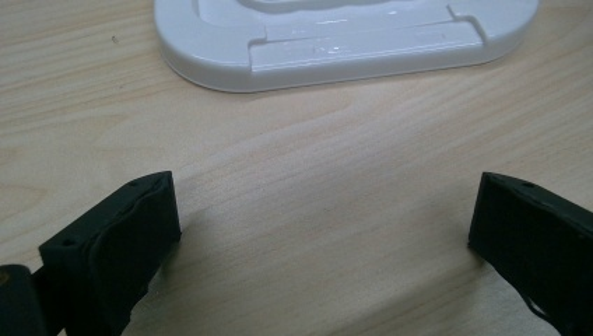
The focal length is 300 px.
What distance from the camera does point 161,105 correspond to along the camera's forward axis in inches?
4.72

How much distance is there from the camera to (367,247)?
95 mm

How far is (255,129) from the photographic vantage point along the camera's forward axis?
115mm

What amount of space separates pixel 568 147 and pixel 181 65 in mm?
150

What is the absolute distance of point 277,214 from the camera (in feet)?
0.328

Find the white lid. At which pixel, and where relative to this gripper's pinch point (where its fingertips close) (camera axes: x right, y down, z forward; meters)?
(336,48), offset (0.006, -0.053, 0.006)

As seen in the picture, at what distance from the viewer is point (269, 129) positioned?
0.115m

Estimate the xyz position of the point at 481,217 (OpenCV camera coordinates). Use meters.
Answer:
(0.049, 0.013, 0.079)

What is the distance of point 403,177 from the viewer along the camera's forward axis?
106 millimetres

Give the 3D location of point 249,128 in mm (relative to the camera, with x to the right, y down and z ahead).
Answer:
(-17, -15, 115)

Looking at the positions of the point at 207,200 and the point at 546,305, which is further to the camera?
the point at 207,200

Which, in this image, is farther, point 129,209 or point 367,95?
point 367,95

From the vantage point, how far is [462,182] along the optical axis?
105 millimetres

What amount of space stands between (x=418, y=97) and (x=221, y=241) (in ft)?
0.304

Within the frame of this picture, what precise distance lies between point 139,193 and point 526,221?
89mm

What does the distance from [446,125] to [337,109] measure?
4.2 centimetres

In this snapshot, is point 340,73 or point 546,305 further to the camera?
point 340,73

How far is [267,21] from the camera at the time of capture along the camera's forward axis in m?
0.130
